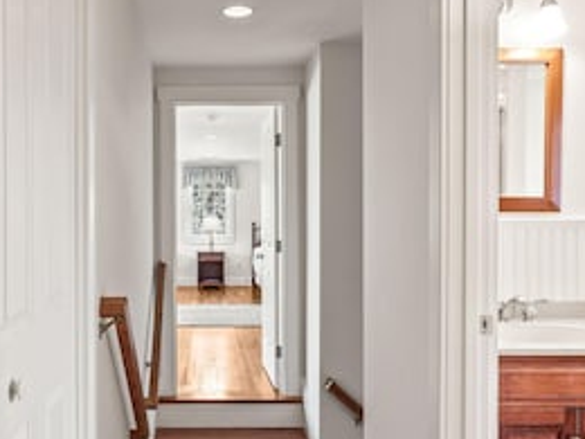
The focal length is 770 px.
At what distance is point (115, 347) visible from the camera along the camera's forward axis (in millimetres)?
2852

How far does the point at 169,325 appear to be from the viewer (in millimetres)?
5119

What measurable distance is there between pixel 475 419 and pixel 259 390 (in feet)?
12.2

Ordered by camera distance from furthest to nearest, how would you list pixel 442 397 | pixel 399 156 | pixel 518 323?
pixel 518 323, pixel 399 156, pixel 442 397

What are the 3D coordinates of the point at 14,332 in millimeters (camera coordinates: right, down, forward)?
(-521, 210, 1385)

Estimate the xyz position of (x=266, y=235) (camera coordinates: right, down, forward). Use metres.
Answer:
(-0.22, 0.12, 5.96)

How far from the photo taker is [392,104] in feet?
9.09

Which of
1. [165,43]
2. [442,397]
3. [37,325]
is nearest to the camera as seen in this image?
[37,325]

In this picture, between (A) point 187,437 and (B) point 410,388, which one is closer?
(B) point 410,388

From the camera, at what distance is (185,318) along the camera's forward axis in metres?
9.86

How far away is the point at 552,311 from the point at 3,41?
2.61 meters

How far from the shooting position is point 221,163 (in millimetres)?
13755

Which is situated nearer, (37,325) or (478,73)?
(37,325)

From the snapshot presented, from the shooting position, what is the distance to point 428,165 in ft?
7.45

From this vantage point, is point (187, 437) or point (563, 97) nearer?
point (563, 97)

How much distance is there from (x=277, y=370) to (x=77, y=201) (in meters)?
3.61

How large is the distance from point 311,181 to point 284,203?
334 mm

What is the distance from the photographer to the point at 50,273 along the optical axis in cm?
171

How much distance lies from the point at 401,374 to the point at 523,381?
1.46 feet

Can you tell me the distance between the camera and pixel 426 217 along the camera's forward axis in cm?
233

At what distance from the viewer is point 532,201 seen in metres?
3.34

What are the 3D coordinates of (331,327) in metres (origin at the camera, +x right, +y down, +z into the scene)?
(0.22, 0.64, 4.58)

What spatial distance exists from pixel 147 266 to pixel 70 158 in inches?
95.3
